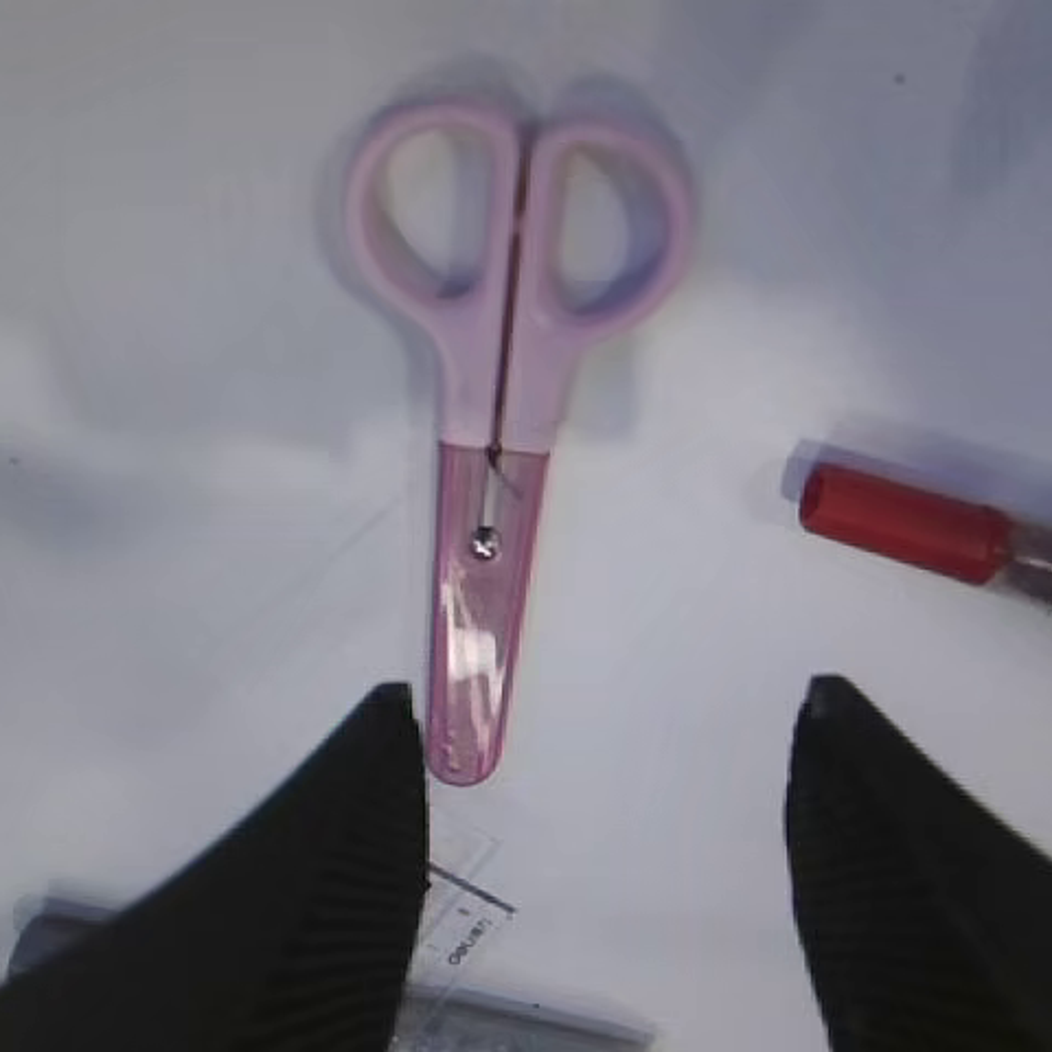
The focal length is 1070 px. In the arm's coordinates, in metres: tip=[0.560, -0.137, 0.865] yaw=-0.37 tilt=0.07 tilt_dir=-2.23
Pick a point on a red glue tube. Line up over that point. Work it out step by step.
Red glue tube: at (1048, 566)
Going straight down, the gripper lands at: (603, 436)
Offset right in the image ≈ 0.076 m
Offset up in the image ≈ -0.020 m
Image right, in the arm's axes = (cos(yaw), sin(yaw)) = (cos(-0.37), sin(-0.37)) = (0.932, -0.362)
Image up, in the arm's axes = (-sin(yaw), cos(yaw)) = (0.362, 0.932)
Move = offset right * image right + offset up * image up = 0.076 * (0.932, -0.362) + (-0.020) * (0.362, 0.932) = (0.064, -0.046) m
Target = tip + move = (0.560, -0.137) + (0.064, -0.046) = (0.624, -0.183) m
Length of the move = sqrt(0.064^2 + (-0.046)^2) = 0.079 m
Lined up to begin with (within 0.02 m)? 0.079 >= 0.02, so no
